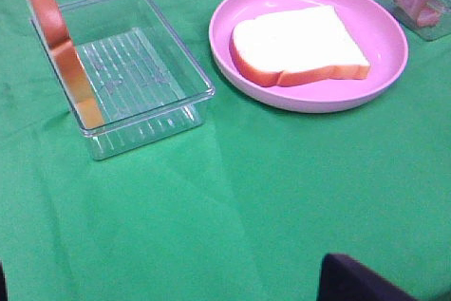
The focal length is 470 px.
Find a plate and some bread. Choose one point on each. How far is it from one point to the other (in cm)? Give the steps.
Plate: at (374, 29), depth ≈ 53.8 cm
Bread: at (293, 47), depth ≈ 51.0 cm
Gap across the image ≈ 10.2 cm
Depth gap = 53.8 - 51.0 = 2.8 cm
Distance = √(gap across the image² + depth gap²) = √(10.2² + 2.8²) = 10.6 cm
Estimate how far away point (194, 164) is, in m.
0.447
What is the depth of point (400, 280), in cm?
37.6
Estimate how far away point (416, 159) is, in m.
0.447
